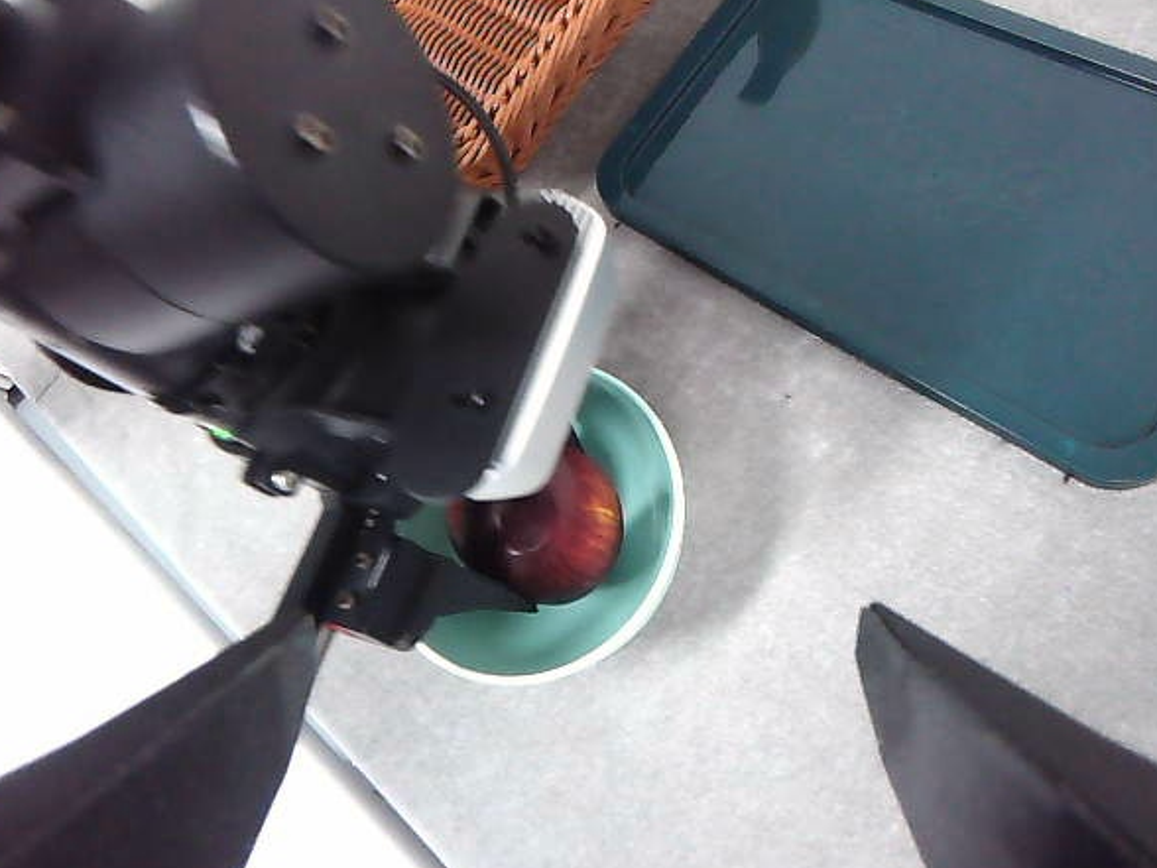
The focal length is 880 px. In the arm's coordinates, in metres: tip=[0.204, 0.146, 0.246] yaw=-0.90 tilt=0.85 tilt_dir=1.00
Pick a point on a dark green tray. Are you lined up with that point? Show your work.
Dark green tray: at (925, 211)
Going straight down, the gripper lands at: (799, 753)
Error right in the image ≈ 0.071 m
Error up in the image ≈ 0.205 m
Image right, in the arm's axes = (cos(yaw), sin(yaw)) = (cos(-0.90), sin(-0.90)) = (0.622, -0.783)
Image up, in the arm's axes = (-sin(yaw), cos(yaw)) = (0.783, 0.622)
Move = error right · image right + error up · image up = 0.071 · (0.622, -0.783) + 0.205 · (0.783, 0.622) = (0.205, 0.072) m
New position = tip + move = (0.204, 0.146) + (0.205, 0.072) = (0.409, 0.218) m
Length of the move = √(0.205² + 0.072²) = 0.217 m
Lined up (within 0.02 m)? 0.217 ≥ 0.02, so no
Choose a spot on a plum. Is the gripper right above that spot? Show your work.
Plum: at (542, 528)
Going straight down, the gripper lands at: (799, 753)
Error right in the image ≈ -0.072 m
Error up in the image ≈ 0.069 m
Image right, in the arm's axes = (cos(yaw), sin(yaw)) = (cos(-0.90), sin(-0.90)) = (0.622, -0.783)
Image up, in the arm's axes = (-sin(yaw), cos(yaw)) = (0.783, 0.622)
Move = error right · image right + error up · image up = -0.072 · (0.622, -0.783) + 0.069 · (0.783, 0.622) = (0.009, 0.099) m
New position = tip + move = (0.204, 0.146) + (0.009, 0.099) = (0.213, 0.245) m
Length of the move = √(0.009² + 0.099²) = 0.099 m
Lined up (within 0.02 m)? 0.099 ≥ 0.02, so no
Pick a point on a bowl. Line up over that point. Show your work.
Bowl: at (634, 455)
Going straight down, the gripper lands at: (799, 753)
Error right in the image ≈ -0.046 m
Error up in the image ≈ 0.101 m
Image right, in the arm's axes = (cos(yaw), sin(yaw)) = (cos(-0.90), sin(-0.90)) = (0.622, -0.783)
Image up, in the arm's axes = (-sin(yaw), cos(yaw)) = (0.783, 0.622)
Move = error right · image right + error up · image up = -0.046 · (0.622, -0.783) + 0.101 · (0.783, 0.622) = (0.050, 0.099) m
New position = tip + move = (0.204, 0.146) + (0.050, 0.099) = (0.254, 0.245) m
Length of the move = √(0.050² + 0.099²) = 0.111 m
Lined up before moving (within 0.02 m)? 0.111 ≥ 0.02, so no
